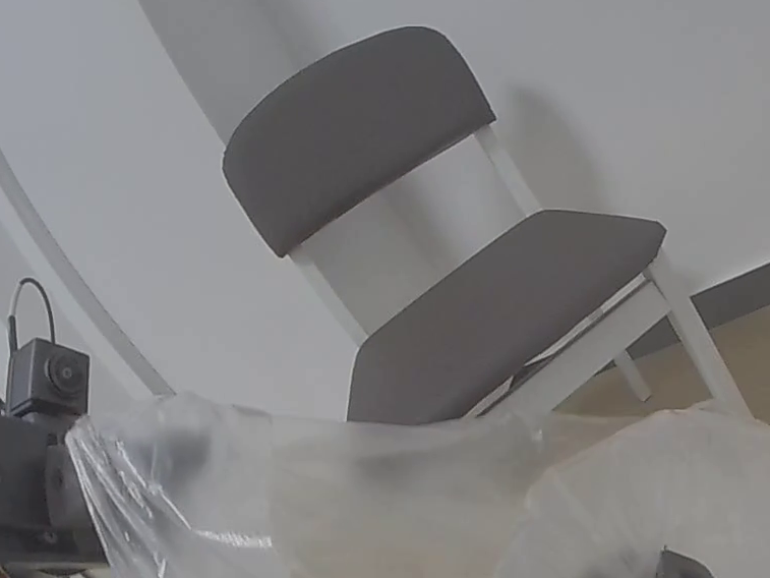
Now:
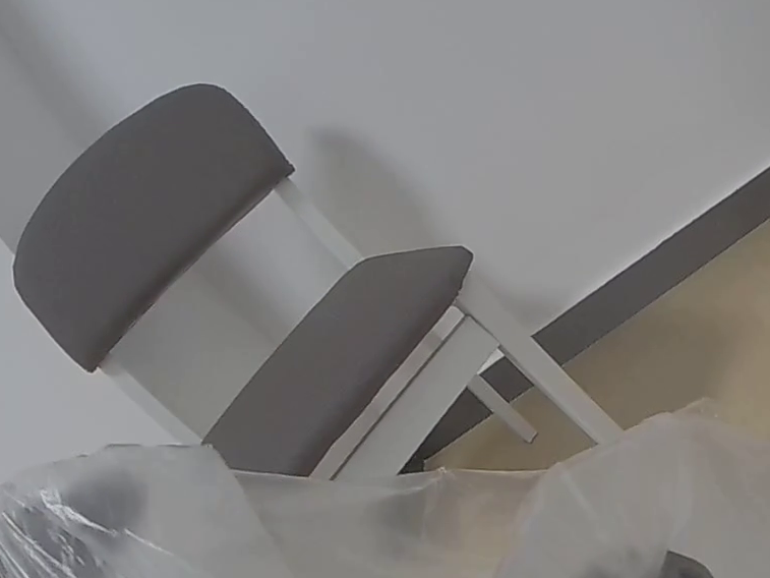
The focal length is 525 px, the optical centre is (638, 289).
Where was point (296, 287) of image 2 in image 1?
[470, 223]
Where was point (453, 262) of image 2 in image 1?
[644, 232]
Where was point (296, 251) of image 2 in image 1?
[479, 191]
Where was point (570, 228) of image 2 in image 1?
[722, 217]
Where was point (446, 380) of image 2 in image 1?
[616, 333]
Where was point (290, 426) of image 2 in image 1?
[487, 340]
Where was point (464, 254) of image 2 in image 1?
[656, 228]
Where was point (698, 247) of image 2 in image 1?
out of view
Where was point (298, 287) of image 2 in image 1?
[473, 224]
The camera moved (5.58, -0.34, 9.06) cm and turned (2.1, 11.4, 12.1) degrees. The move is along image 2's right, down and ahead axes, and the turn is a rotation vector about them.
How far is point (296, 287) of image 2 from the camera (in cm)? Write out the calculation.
Same point in image 1: (470, 223)
Lens distortion: too large to triangulate
Estimated depth: about 82.1 cm
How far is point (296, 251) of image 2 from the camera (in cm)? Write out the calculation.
Same point in image 1: (479, 191)
Lens distortion: too large to triangulate
Estimated depth: about 79.5 cm
